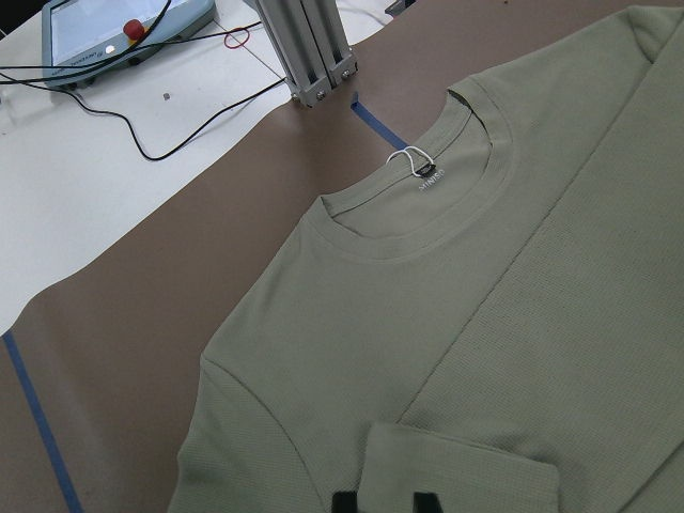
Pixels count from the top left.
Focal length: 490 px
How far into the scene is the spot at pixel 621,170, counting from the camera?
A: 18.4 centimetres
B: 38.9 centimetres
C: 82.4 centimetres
B
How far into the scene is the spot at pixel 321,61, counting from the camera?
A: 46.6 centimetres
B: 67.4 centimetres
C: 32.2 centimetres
A
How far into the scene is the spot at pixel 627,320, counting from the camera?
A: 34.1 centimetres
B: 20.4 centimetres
A
